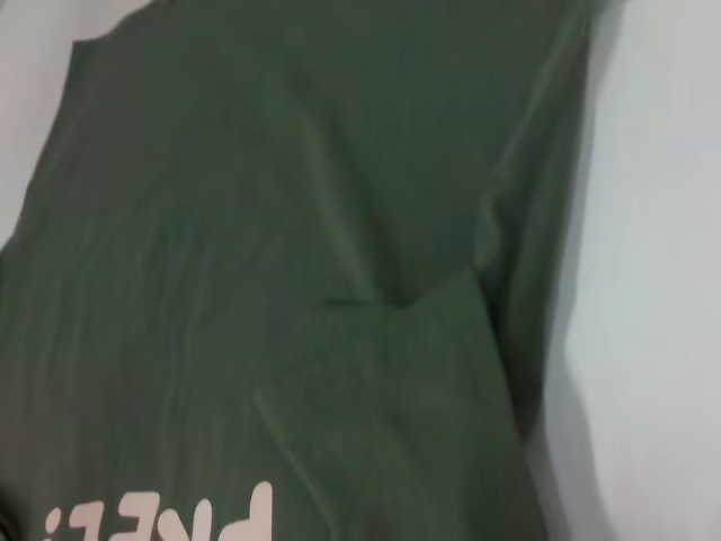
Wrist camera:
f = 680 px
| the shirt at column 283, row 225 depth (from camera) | 38.0 centimeters |
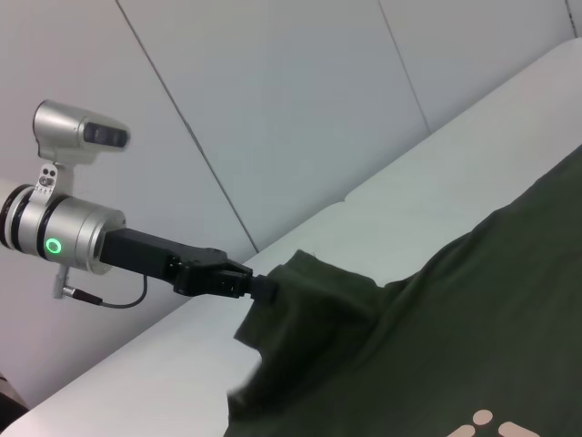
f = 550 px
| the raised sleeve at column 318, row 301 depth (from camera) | 48.7 centimeters |
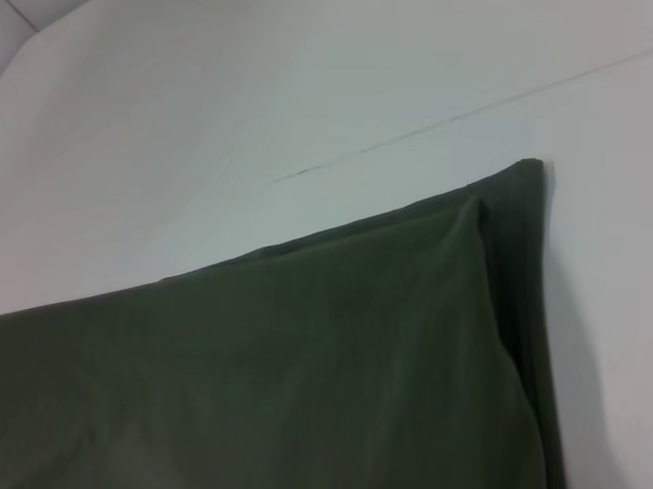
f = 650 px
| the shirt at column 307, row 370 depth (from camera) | 32.6 centimeters |
